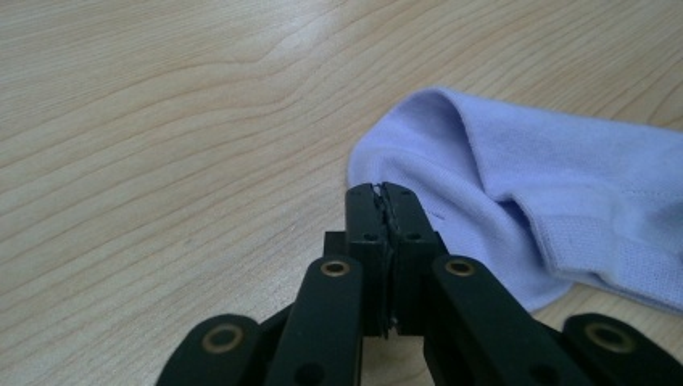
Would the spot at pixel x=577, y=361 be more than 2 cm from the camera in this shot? yes
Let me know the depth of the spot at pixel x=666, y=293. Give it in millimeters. 105 mm
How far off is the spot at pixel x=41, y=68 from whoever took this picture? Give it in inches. 5.4 in
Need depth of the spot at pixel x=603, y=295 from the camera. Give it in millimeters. 108 mm
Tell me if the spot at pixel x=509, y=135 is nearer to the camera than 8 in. yes
